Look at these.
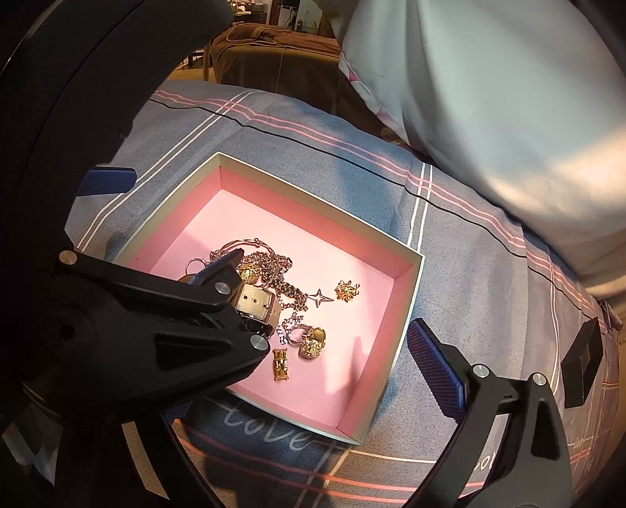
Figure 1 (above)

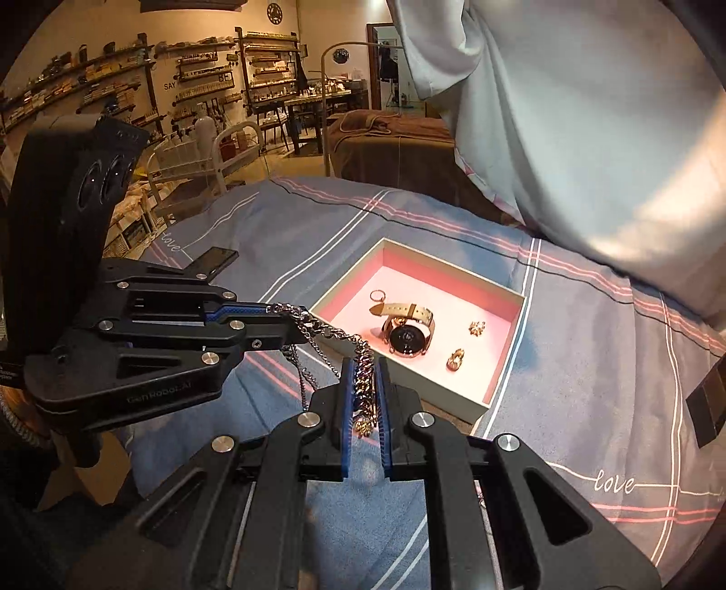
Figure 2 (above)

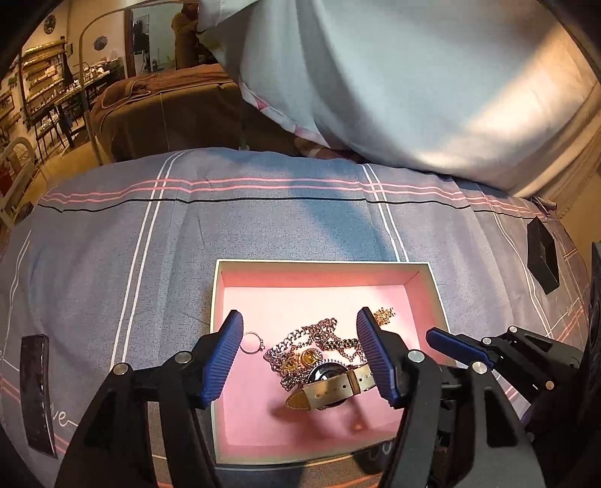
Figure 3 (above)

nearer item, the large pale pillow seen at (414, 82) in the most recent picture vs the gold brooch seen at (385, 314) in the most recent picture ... the gold brooch
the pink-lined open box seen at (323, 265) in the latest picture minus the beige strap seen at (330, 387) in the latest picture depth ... 6 cm
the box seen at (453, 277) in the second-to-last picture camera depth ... 33 cm
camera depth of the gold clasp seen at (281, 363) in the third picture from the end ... 16 cm
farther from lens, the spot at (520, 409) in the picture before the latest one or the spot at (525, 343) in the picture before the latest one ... the spot at (525, 343) in the picture before the latest one
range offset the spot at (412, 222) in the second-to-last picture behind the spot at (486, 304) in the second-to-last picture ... 15 cm
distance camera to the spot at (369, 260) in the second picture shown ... 36 cm
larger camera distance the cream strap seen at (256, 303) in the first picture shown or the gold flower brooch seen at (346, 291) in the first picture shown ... the gold flower brooch
